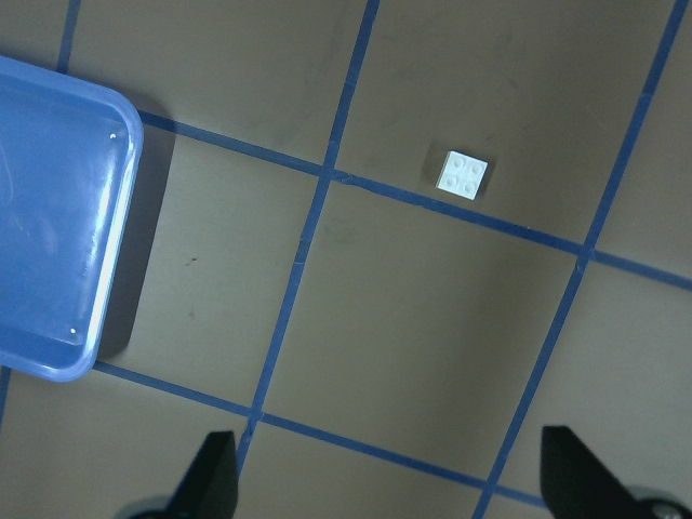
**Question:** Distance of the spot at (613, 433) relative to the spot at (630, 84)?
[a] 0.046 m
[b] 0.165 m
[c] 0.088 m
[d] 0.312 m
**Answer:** d

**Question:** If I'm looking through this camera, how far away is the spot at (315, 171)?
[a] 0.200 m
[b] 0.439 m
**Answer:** b

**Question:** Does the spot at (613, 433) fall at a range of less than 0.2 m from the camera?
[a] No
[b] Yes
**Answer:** a

